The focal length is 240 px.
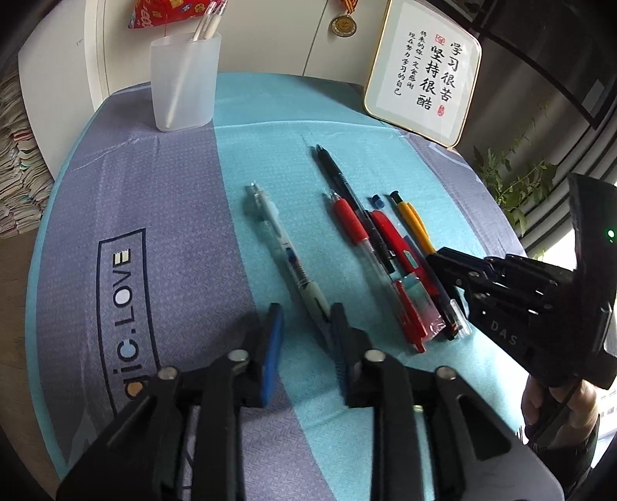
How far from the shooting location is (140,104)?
19.9 cm

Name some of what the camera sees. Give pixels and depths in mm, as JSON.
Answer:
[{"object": "framed calligraphy board", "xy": [424, 73], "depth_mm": 256}, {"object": "frosted pen cup", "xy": [183, 81], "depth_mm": 145}, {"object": "pale green grip", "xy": [314, 299], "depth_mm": 136}]

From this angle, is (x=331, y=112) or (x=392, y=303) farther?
(x=331, y=112)

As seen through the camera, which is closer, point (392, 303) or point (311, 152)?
point (392, 303)

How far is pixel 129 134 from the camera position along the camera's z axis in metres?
0.168

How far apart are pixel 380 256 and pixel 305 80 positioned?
33.9 centimetres

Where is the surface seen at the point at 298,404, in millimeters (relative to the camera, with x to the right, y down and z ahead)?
(-6, 81, 106)

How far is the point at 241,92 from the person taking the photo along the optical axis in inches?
9.92

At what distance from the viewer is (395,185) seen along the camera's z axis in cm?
22.5

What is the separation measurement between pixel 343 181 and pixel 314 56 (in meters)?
0.513

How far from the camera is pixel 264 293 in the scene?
0.442 ft

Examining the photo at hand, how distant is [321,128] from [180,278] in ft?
0.704

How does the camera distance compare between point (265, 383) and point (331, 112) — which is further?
point (331, 112)

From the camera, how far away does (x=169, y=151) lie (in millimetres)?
170

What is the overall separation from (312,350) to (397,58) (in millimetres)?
382

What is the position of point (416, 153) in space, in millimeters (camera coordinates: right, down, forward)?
(145, -133, 278)

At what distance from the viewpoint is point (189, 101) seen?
166 mm

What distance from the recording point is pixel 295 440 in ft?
0.310
